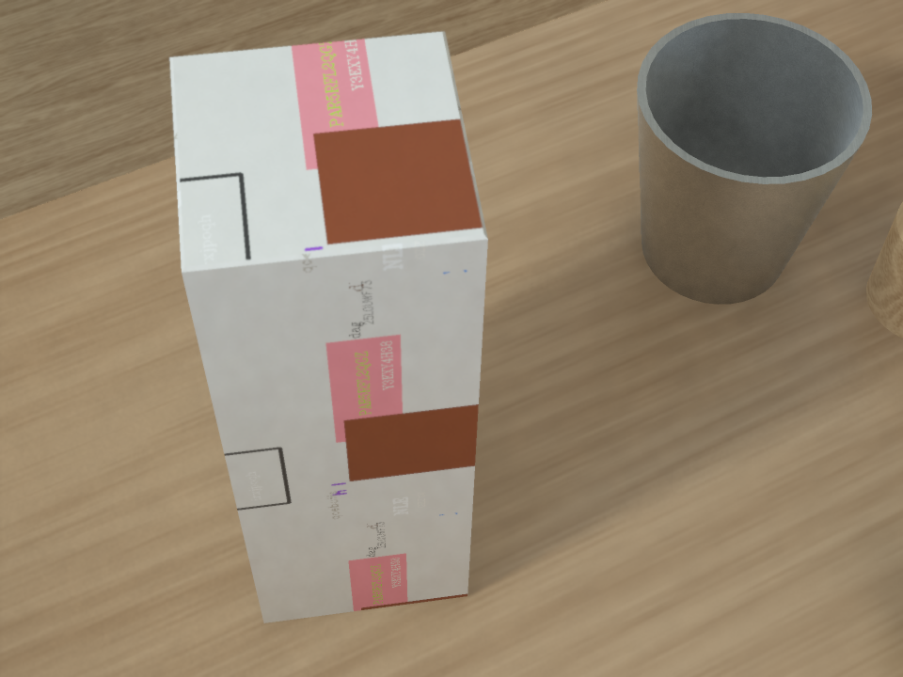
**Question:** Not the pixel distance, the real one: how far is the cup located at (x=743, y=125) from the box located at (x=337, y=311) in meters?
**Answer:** 0.262 metres

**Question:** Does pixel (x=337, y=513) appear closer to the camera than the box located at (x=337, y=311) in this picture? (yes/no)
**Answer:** No

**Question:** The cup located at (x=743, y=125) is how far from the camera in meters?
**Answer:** 0.538 metres

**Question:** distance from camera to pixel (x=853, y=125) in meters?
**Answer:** 0.487 metres

